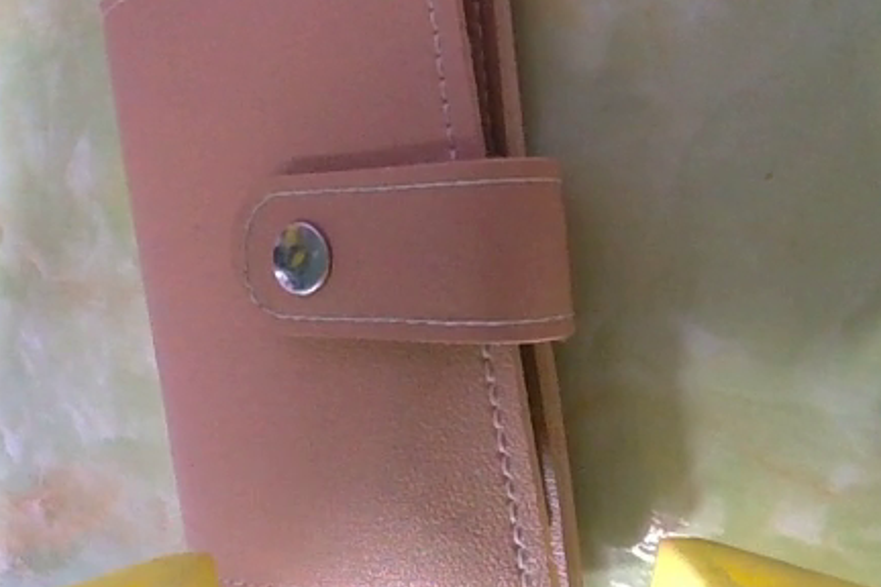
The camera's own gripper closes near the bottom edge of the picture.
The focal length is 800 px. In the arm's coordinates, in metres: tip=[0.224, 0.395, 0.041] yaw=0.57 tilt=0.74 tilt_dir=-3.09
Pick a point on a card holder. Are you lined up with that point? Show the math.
Card holder: at (347, 221)
Spot straight below the gripper: (482, 553)
Offset right in the image ≈ -0.014 m
Offset up in the image ≈ 0.042 m
Image right, in the arm's axes = (cos(yaw), sin(yaw)) = (cos(0.57), sin(0.57)) = (0.842, 0.540)
Image up, in the arm's axes = (-sin(yaw), cos(yaw)) = (-0.540, 0.842)
Move = offset right * image right + offset up * image up = -0.014 * (0.842, 0.540) + 0.042 * (-0.540, 0.842) = (-0.034, 0.028) m
New position = tip + move = (0.224, 0.395) + (-0.034, 0.028) = (0.190, 0.423) m
Distance to move = sqrt((-0.034)^2 + 0.028^2) = 0.044 m
Lined up (within 0.02 m)? 0.044 >= 0.02, so no
